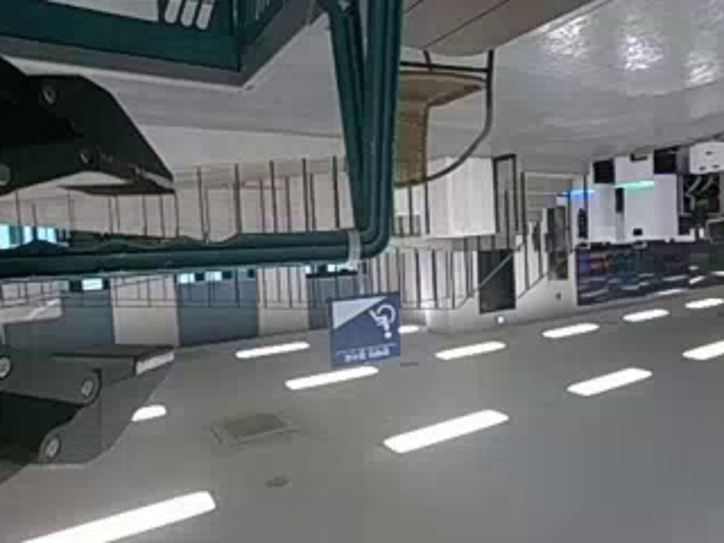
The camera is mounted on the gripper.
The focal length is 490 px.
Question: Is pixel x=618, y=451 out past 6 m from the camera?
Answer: no

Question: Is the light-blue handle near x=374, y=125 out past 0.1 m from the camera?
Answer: yes

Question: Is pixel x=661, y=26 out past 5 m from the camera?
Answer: no

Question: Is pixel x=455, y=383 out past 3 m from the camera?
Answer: yes

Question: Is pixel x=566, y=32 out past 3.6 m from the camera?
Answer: no

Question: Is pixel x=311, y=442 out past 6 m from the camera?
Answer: no

